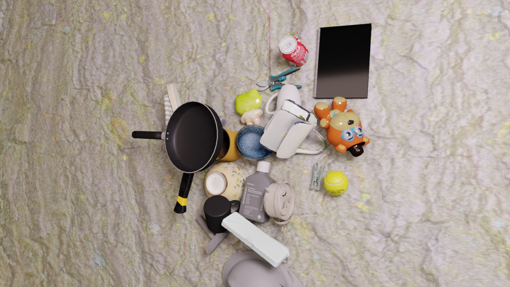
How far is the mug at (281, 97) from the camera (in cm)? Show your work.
Opposite edges: (264, 108), (300, 96)
True size ≈ 10.8 cm
Size in pixels = √((300 − 264)² + (108 − 96)²) = 38 px
Focal length ≈ 370 px
Distance from the camera = focal length × true size / size in pixels = 370 × 10.8 / 38 = 105.2 cm
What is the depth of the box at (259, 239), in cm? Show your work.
Opposite edges: (224, 218), (286, 262)
True size ≈ 21.4 cm
Size in pixels = √((286 − 224)² + (262 − 218)²) = 76 px
Distance from the camera = focal length × true size / size in pixels = 370 × 21.4 / 76 = 104.2 cm
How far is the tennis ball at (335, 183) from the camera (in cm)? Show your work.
Opposite edges: (323, 183), (348, 183)
True size ≈ 6.8 cm
Size in pixels = 348 − 323 = 25 px
Distance from the camera = focal length × true size / size in pixels = 370 × 6.8 / 25 = 100.6 cm
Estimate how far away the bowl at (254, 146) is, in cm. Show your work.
Opposite edges: (253, 125), (253, 160)
True size ≈ 10.7 cm
Size in pixels = 160 − 125 = 35 px
Distance from the camera = focal length × true size / size in pixels = 370 × 10.7 / 35 = 113.1 cm
